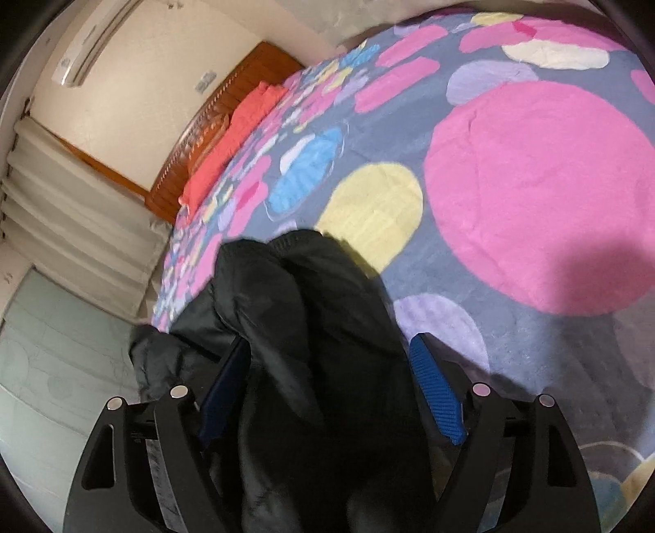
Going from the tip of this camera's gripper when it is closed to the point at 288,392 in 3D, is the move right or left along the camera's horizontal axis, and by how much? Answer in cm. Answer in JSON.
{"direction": "left", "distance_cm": 1.9}

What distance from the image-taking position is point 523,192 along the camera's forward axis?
0.094m

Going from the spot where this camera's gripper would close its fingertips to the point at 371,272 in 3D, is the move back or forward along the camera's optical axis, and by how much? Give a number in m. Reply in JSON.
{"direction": "forward", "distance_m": 0.022}

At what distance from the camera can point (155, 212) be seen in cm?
150.8

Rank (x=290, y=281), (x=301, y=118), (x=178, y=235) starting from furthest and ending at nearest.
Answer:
(x=178, y=235), (x=301, y=118), (x=290, y=281)

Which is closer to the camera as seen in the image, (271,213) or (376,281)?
(376,281)

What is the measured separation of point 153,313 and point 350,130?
46.86 inches

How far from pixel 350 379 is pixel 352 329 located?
0.026 meters

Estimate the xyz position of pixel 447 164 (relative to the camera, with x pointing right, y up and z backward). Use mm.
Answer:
(73, 70, -136)

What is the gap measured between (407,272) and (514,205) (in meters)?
0.069

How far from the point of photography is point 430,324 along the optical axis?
0.364 feet

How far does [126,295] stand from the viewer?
1.781 m

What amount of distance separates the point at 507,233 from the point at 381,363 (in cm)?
8.6

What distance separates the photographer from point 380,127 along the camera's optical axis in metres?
0.209

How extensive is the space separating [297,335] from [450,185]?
4.66 inches

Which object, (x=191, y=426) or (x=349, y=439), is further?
(x=349, y=439)

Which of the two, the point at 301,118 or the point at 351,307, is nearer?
the point at 351,307

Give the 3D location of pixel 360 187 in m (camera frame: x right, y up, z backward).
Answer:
(0.023, 0.070, -0.192)

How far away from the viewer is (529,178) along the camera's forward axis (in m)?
0.092

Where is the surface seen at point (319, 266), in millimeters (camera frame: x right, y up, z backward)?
(-7, 5, -148)

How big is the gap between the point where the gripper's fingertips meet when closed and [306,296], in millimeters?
30

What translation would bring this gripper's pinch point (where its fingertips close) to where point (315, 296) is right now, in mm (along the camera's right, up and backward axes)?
(-10, 25, -7)

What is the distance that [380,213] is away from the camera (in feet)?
0.539

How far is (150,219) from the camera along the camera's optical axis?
1.509m

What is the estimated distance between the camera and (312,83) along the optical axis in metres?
0.660

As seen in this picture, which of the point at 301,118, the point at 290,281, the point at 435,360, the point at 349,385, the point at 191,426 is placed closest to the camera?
the point at 191,426

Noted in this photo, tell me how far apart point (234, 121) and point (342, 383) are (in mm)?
1370
